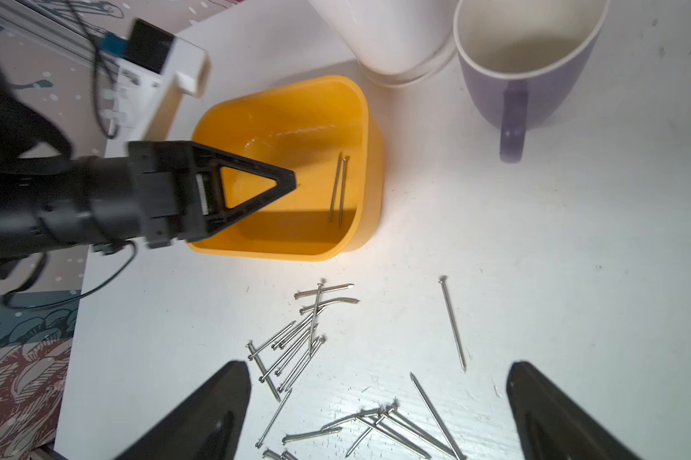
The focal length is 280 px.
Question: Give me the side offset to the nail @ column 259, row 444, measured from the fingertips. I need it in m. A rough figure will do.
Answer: left: 0.13 m

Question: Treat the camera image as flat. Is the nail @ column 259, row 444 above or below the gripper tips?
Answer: below

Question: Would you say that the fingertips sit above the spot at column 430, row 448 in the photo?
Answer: yes

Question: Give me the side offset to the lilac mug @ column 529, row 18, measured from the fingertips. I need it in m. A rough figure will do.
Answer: right: 0.11 m

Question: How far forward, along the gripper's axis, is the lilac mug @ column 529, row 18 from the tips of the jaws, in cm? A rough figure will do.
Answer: 19 cm

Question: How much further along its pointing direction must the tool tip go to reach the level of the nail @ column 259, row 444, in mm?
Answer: 109 mm

